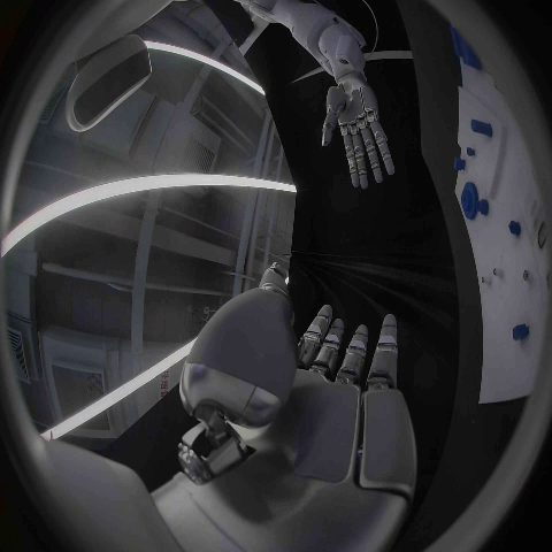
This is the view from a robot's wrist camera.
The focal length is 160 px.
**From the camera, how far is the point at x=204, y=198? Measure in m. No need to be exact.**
roughly 1.97 m

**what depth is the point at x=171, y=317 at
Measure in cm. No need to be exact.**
roughly 185 cm

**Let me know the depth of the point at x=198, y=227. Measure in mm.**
roughly 1962 mm

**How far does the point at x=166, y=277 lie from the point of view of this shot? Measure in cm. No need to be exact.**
roughly 168 cm

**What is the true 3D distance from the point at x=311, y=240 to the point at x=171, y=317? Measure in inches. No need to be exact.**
roughly 76 in

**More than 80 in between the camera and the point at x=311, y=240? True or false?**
false

